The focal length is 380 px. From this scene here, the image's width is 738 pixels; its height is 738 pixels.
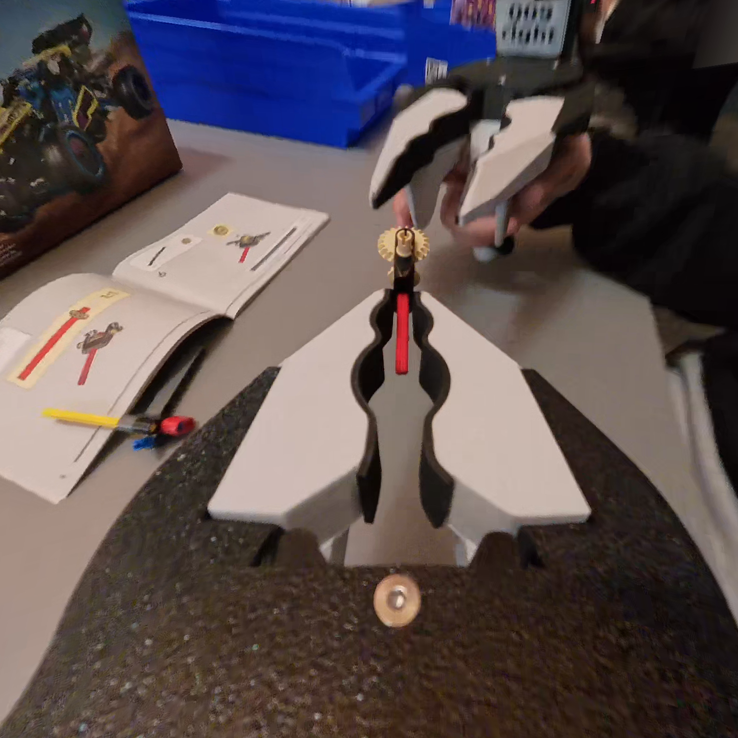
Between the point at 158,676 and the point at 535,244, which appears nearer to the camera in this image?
the point at 158,676

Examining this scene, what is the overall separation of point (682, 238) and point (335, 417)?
0.288 m

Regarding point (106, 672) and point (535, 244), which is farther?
point (535, 244)

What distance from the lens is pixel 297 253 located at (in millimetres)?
305

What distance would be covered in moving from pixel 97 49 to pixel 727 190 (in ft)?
1.500

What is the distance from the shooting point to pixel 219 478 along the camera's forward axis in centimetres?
7.4

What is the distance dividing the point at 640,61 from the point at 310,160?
81.3cm

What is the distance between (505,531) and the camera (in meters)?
0.064

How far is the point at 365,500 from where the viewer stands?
0.252ft

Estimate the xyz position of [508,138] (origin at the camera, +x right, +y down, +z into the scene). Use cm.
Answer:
(6.0, -9.9, 15.1)

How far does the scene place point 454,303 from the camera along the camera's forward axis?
0.882 feet

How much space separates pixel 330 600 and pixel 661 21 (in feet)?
3.539

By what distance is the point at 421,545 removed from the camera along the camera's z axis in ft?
0.579

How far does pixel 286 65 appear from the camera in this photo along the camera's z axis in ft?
1.202

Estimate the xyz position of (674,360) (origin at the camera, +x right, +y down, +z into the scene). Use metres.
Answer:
(0.243, -0.008, 0.285)

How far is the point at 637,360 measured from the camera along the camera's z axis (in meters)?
0.234

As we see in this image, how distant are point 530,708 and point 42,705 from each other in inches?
2.18

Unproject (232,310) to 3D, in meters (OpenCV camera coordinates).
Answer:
(-0.089, -0.041, 0.262)

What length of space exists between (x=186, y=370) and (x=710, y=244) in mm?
344

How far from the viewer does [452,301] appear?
27.0cm

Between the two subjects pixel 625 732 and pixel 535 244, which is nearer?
pixel 625 732
